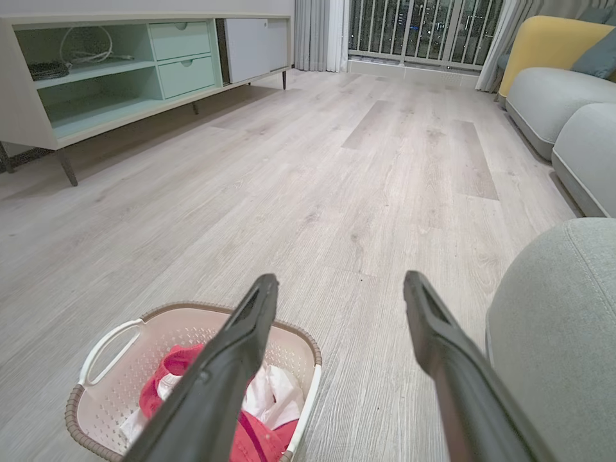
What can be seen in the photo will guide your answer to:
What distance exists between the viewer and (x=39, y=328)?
27.83 inches

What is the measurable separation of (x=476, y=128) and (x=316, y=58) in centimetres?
235.0

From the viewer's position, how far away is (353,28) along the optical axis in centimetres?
382.4

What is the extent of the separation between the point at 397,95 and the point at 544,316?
290.9 cm

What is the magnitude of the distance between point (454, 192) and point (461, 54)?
3318 mm

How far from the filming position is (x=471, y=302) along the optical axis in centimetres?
76.3

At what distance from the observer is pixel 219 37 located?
1.794 meters

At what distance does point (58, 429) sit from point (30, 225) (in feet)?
2.451

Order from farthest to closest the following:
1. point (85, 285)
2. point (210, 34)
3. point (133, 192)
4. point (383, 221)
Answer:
point (210, 34) → point (133, 192) → point (383, 221) → point (85, 285)

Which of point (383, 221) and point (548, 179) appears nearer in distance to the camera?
point (383, 221)

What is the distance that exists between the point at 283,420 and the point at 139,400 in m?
0.224

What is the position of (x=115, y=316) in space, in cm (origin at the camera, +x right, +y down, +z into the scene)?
(-41.7, 18.7, 73.2)

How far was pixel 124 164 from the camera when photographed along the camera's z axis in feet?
4.681

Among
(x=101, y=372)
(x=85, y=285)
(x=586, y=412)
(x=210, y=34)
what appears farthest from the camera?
(x=210, y=34)

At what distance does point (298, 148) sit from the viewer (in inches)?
64.64

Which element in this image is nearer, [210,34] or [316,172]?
[316,172]

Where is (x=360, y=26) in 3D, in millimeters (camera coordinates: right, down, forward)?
(638, -2458, 3792)

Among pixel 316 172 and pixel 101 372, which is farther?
pixel 316 172

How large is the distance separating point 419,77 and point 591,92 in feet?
8.246

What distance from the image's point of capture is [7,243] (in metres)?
0.956

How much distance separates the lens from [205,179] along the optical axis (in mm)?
1310

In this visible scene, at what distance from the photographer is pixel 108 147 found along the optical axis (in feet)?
5.238

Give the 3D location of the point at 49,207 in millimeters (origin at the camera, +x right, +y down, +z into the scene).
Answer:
(-853, -77, 1120)
